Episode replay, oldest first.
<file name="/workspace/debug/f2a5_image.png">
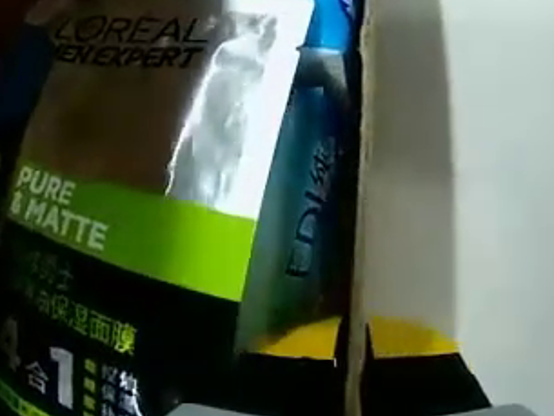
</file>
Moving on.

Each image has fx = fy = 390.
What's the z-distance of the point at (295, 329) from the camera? 95 millimetres
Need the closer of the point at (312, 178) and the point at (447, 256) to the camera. the point at (312, 178)
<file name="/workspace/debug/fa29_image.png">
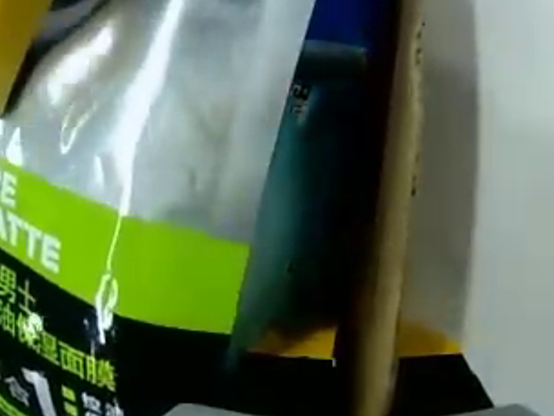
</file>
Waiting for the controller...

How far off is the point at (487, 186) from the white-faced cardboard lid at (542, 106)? 43 millimetres
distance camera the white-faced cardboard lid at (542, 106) 122 millimetres
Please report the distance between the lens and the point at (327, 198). 93 millimetres
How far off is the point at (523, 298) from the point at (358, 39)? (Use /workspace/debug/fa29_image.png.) 104 millimetres
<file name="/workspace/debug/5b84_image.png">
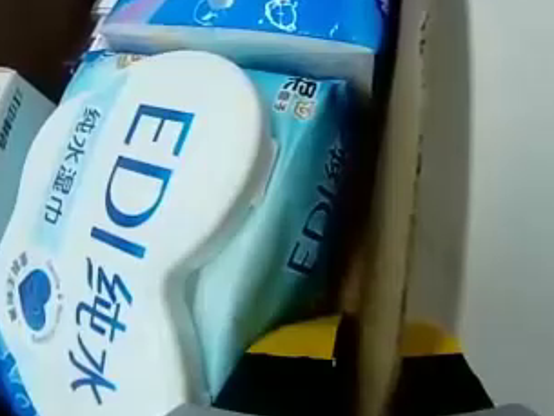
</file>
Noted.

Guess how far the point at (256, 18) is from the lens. 99 millimetres
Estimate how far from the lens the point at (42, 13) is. 129 millimetres
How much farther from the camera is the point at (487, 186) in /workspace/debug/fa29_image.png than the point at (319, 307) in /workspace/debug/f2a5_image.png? 23 millimetres
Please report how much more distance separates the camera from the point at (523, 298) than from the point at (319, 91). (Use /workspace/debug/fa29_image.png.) 21 millimetres
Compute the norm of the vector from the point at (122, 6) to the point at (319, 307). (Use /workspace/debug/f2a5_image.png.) 111 millimetres
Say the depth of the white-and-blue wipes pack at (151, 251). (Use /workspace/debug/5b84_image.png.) 81 millimetres
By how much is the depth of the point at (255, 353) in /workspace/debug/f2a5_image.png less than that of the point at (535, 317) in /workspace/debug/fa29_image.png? 25 millimetres
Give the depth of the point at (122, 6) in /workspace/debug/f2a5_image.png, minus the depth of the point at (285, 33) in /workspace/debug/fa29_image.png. 26 millimetres
